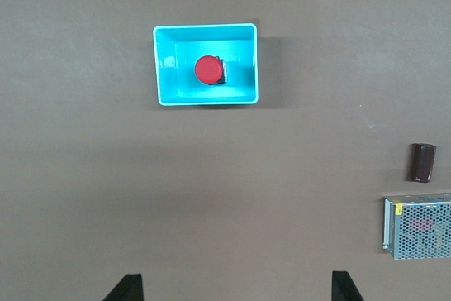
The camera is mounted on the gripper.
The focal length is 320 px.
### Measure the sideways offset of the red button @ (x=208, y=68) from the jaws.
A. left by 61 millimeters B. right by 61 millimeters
A

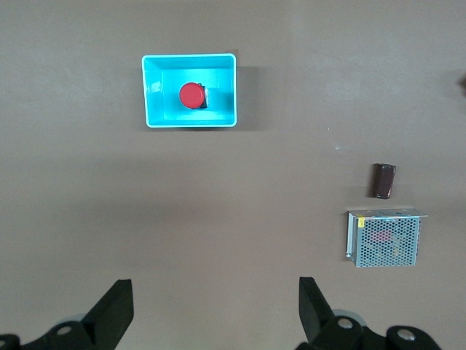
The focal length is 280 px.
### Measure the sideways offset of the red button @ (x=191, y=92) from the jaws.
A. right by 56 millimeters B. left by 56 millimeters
B

